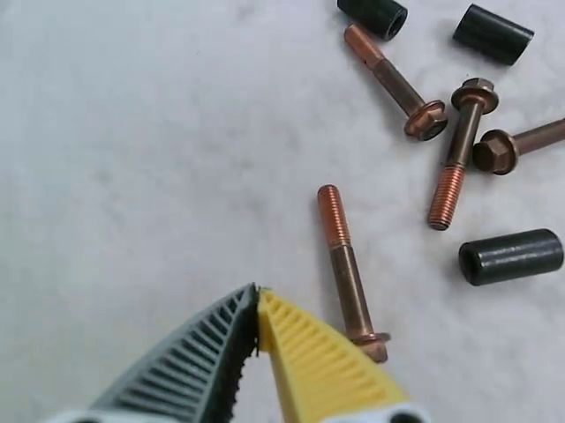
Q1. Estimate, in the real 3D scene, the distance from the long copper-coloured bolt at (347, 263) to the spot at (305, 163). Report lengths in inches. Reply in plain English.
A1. The long copper-coloured bolt at (347, 263) and the spot at (305, 163) sit about 2.2 in from each other.

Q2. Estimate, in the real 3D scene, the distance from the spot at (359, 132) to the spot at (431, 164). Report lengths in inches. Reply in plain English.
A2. The spot at (359, 132) and the spot at (431, 164) sit about 1.5 in from each other.

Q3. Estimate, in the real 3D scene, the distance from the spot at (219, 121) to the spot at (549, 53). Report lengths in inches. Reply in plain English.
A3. The spot at (219, 121) and the spot at (549, 53) sit about 7.1 in from each other.

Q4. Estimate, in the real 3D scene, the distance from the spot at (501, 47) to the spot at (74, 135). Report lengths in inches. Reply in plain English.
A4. The spot at (501, 47) and the spot at (74, 135) sit about 9.1 in from each other.

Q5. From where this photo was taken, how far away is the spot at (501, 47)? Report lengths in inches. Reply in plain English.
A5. The distance between the lens and the spot at (501, 47) is 8.1 in.

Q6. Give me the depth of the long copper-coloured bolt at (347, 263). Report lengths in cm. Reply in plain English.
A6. The z-distance from the camera to the long copper-coloured bolt at (347, 263) is 17.6 cm.

